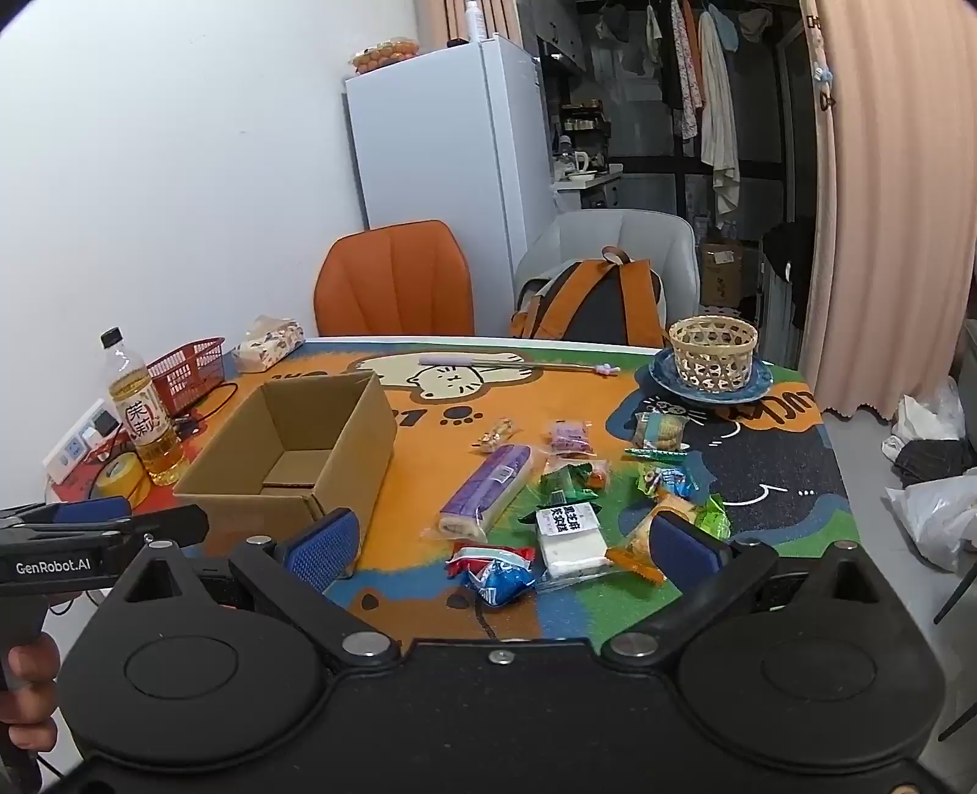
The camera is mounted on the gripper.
As for the blue plate and the cardboard box seen at x=720, y=258, the farther away is the cardboard box.
The purple snack seen at x=490, y=489 and the cardboard box seen at x=720, y=258 sit about 109.7 inches from each other.
The real width of the purple snack seen at x=490, y=489 is roughly 1.7 inches.
The purple snack seen at x=490, y=489 has a depth from the camera of 15.6 inches.
